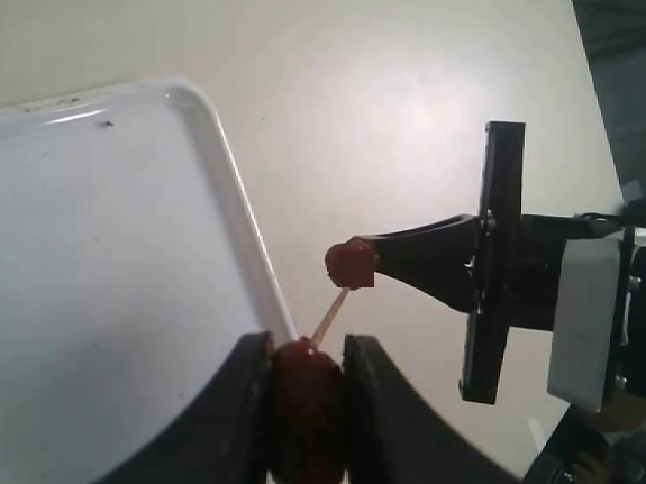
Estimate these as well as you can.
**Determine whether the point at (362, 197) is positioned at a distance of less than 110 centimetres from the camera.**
Yep

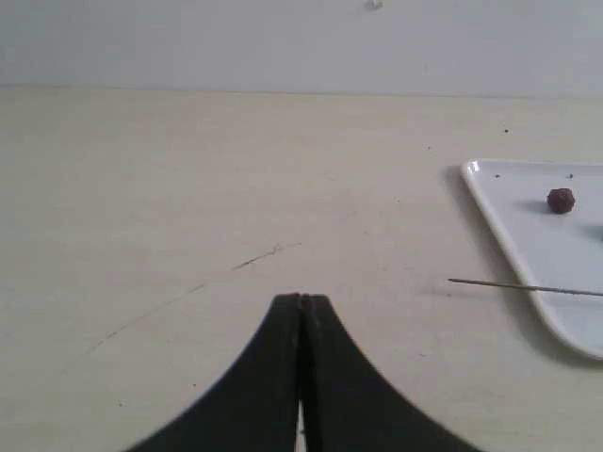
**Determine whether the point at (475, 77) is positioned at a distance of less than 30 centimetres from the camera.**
Nope

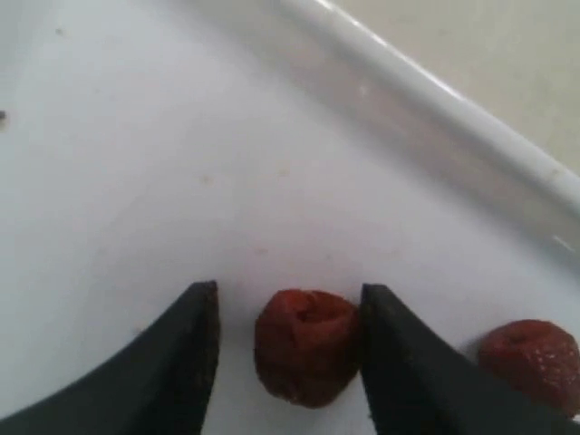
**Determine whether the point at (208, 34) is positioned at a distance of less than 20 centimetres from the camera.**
Yep

